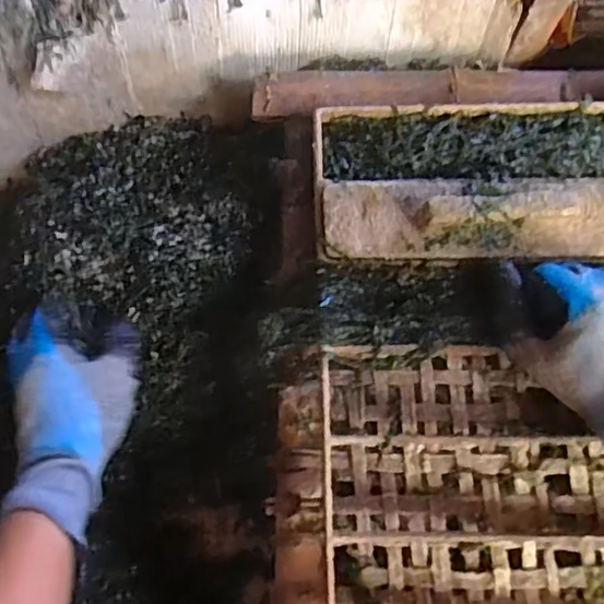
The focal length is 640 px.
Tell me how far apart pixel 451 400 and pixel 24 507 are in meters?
0.285

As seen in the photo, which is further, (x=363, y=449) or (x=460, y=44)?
(x=460, y=44)

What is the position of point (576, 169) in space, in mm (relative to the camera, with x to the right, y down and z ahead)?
(198, -96, 465)

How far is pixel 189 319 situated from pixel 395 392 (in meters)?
0.173

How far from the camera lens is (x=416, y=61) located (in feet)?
1.808

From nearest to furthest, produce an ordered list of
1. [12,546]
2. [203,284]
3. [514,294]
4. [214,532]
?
1. [12,546]
2. [514,294]
3. [203,284]
4. [214,532]

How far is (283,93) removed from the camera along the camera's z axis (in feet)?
1.634

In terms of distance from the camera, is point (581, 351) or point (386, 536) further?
point (386, 536)

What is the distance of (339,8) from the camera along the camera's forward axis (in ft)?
1.638

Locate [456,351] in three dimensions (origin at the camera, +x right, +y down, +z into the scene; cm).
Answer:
(11.0, 3.4, 46.6)

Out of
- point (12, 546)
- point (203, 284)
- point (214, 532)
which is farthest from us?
point (214, 532)

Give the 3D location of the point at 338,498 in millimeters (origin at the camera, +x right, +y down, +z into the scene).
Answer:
(25, 137, 465)

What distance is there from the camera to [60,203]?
0.551 meters

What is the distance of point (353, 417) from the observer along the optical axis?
46.6 cm

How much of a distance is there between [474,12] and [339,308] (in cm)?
26.9

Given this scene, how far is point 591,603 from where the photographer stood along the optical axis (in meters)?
0.435

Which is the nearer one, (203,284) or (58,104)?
(203,284)

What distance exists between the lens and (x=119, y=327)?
0.503 meters

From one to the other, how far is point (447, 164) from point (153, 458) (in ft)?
1.155

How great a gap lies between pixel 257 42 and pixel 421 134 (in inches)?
6.55

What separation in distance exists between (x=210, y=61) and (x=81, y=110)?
0.471 ft

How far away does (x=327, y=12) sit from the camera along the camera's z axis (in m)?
0.502

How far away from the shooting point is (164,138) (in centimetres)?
58.7
